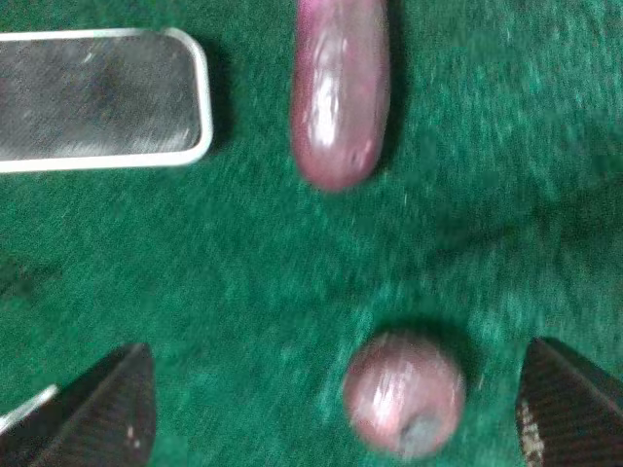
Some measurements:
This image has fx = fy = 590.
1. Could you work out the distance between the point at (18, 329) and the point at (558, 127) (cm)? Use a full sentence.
The point at (558, 127) lies at a distance from the point at (18, 329) of about 29.6 centimeters.
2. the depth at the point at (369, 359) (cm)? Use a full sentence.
Seen from the camera, the point at (369, 359) lies at a depth of 28.6 centimeters.
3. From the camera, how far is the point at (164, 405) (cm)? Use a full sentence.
The camera is separated from the point at (164, 405) by 32.1 centimeters.
